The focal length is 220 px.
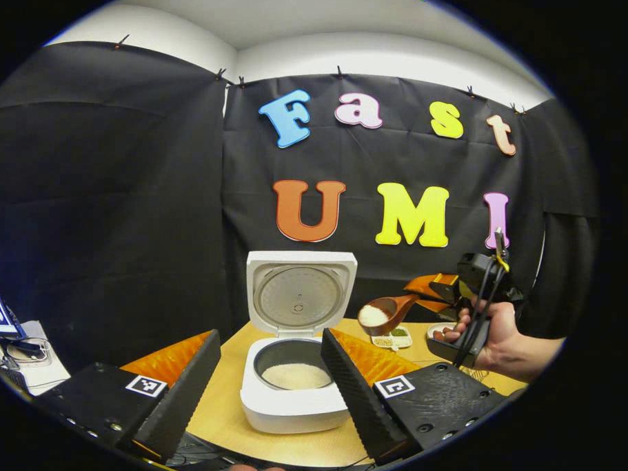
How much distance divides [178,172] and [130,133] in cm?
26.6

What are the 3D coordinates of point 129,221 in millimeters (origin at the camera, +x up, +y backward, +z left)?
(52, -521, 582)

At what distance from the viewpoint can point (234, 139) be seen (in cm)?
90.6

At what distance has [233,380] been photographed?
1.320 feet

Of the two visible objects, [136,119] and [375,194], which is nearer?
[136,119]

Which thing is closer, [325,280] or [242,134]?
[325,280]

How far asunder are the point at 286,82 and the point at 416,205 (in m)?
0.915

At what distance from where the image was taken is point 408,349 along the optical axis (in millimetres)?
572

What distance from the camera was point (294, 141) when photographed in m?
0.893

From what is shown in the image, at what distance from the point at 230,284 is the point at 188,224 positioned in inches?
15.17

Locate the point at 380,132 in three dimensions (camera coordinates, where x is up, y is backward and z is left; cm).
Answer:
(50.4, -83.5, -30.9)

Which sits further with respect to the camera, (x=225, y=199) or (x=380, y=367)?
(x=225, y=199)

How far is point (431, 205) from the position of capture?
2.722 feet

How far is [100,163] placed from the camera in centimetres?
38.1

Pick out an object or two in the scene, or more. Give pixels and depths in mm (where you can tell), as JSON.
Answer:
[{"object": "little white tray", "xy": [391, 339], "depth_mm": 626}, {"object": "wooden spoon", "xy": [384, 313]}, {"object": "rice cooker", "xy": [294, 401], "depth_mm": 256}]

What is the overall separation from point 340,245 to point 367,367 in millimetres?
810

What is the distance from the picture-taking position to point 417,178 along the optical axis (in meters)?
0.832

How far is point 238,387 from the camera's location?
0.378 m
